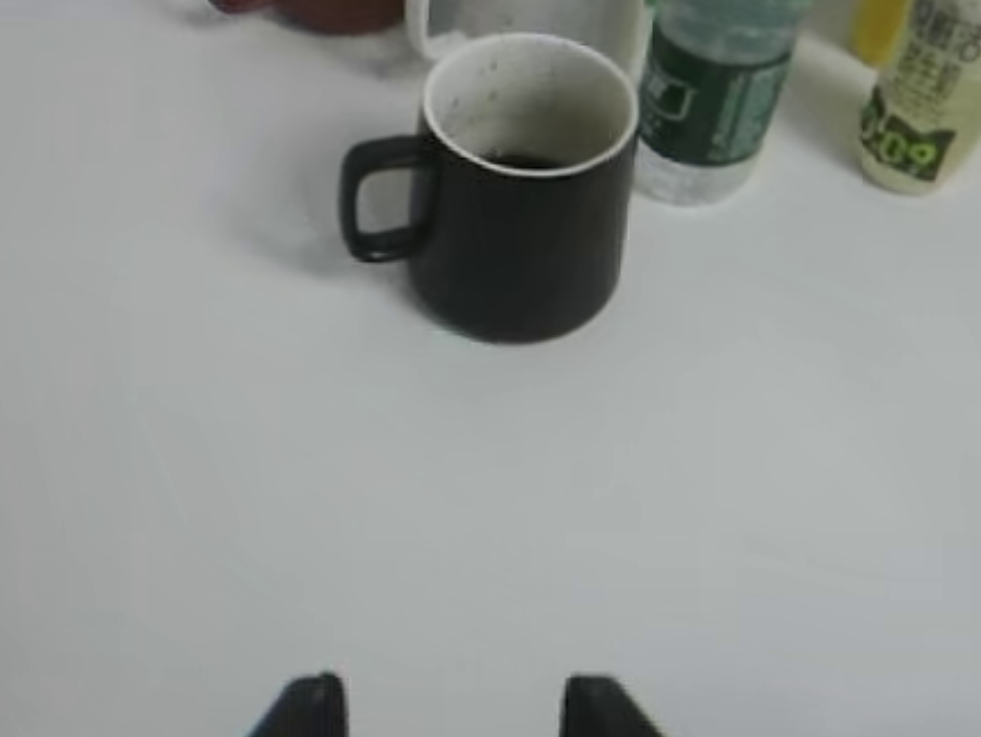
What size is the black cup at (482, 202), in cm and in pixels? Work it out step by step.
Physical span ~ 11.7 cm
Endpoints: (467, 336), (502, 32)
Span in the image = sqrt((502 - 467)**2 + (336 - 32)**2) = 306 px
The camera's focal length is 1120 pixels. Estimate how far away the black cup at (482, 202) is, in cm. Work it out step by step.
Distance from the camera = focal length * physical span / span in the image = 1120 * 11.7 / 306 = 42.8 cm
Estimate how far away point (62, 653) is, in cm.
36.9
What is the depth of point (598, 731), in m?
0.10
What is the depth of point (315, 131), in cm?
52.8
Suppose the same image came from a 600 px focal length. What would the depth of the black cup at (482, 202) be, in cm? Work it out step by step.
Distance from the camera = focal length * physical span / span in the image = 600 * 11.7 / 306 = 22.9 cm
